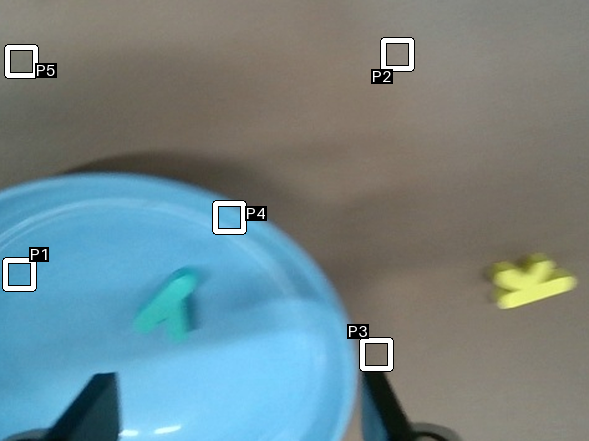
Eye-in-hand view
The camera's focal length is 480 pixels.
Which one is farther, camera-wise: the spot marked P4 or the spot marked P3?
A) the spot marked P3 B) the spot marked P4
A) the spot marked P3
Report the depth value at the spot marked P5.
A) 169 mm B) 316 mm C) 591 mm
A) 169 mm
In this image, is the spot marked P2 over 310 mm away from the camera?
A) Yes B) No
B) No
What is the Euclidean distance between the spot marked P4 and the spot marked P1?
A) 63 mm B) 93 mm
B) 93 mm
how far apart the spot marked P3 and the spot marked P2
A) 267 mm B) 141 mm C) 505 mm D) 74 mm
B) 141 mm
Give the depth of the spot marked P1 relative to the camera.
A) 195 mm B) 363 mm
A) 195 mm
